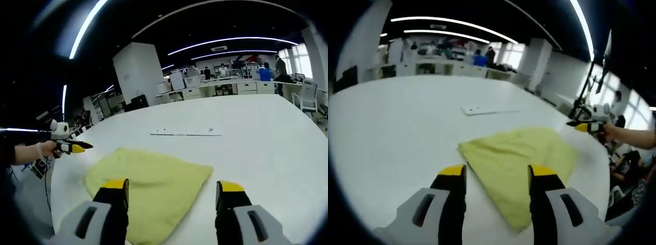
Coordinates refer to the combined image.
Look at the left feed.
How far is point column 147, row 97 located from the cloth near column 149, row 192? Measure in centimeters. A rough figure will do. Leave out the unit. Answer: 274
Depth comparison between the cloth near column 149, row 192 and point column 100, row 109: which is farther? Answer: point column 100, row 109
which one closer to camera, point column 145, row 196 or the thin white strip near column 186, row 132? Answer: point column 145, row 196
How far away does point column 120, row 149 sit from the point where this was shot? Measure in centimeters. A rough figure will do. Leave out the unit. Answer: 41
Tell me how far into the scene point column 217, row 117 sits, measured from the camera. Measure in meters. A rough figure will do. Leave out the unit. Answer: 0.44
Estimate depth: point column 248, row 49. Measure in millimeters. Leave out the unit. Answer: 3523
